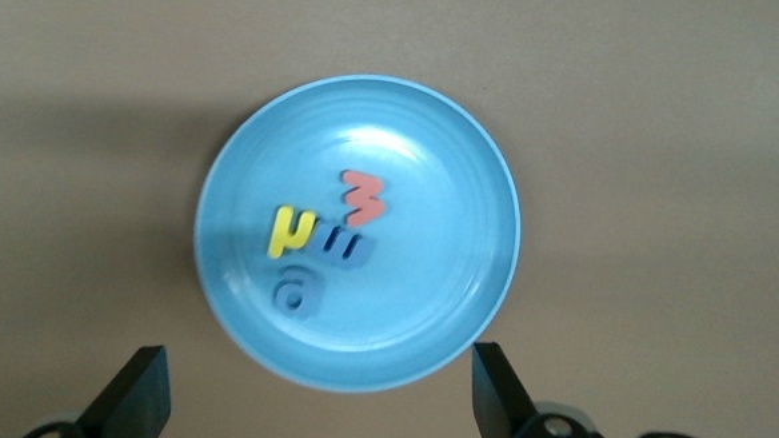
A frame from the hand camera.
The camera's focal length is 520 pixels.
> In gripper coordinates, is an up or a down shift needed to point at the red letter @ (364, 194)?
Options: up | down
up
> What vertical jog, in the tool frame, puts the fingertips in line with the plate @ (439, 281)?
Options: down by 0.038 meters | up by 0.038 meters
down by 0.038 meters
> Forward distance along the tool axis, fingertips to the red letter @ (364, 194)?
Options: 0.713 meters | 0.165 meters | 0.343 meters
0.165 meters
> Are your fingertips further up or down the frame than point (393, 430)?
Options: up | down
up
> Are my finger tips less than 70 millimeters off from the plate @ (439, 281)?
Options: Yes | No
No
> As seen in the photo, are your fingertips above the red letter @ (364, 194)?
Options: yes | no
no
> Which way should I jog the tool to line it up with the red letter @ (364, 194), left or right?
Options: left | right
right
